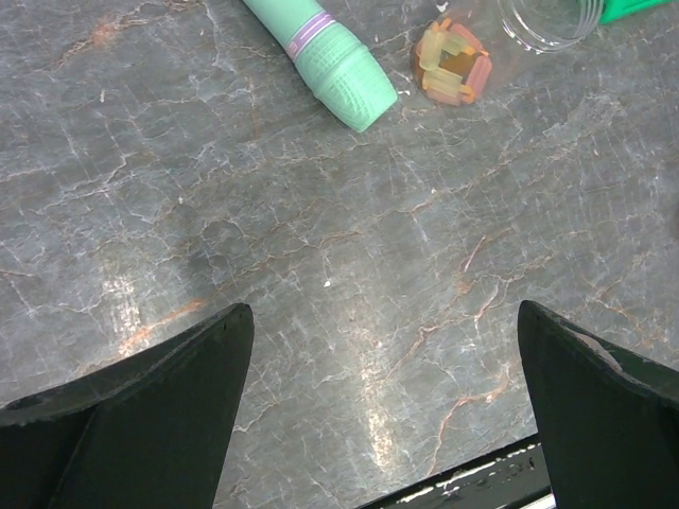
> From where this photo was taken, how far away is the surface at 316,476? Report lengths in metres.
Estimated at 0.314 metres.
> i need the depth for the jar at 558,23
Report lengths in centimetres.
About 23.8 centimetres.
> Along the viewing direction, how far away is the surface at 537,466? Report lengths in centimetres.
Looks like 36.4 centimetres.
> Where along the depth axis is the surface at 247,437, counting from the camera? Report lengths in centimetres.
It's about 30.2 centimetres away.
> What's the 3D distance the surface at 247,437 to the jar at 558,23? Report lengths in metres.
Around 0.309 metres, point to point.
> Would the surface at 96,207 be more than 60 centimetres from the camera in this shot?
no
